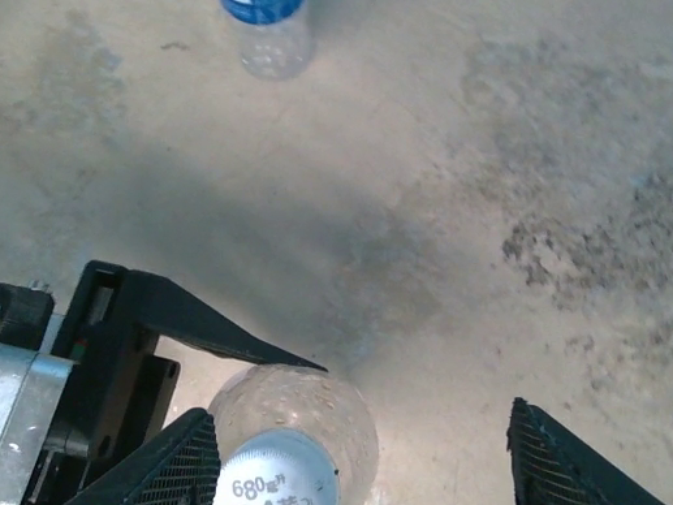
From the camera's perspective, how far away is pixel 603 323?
1.232 feet

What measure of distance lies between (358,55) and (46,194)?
11.05 inches

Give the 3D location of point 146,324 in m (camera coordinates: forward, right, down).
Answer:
(0.178, -0.065, 0.025)

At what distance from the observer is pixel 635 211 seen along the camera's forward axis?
15.56 inches

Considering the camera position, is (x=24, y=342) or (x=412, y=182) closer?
(x=24, y=342)

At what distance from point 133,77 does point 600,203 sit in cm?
40.0

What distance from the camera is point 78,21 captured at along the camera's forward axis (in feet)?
1.487

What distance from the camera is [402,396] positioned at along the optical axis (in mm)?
368

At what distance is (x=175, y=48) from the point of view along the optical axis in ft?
1.455

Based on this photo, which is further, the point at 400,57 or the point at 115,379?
the point at 400,57

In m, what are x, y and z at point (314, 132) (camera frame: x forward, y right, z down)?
(0.420, -0.018, -0.099)

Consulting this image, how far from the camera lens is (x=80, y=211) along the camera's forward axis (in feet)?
1.349

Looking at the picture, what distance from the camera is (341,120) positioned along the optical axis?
1.385ft

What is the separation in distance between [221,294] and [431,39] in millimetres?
278

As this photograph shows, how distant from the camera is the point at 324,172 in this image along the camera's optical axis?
0.412 m

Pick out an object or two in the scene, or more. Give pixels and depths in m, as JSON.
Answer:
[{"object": "white cap", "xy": [271, 504], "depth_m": 0.132}]

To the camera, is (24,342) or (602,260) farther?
(602,260)

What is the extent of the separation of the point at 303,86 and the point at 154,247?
0.180 meters
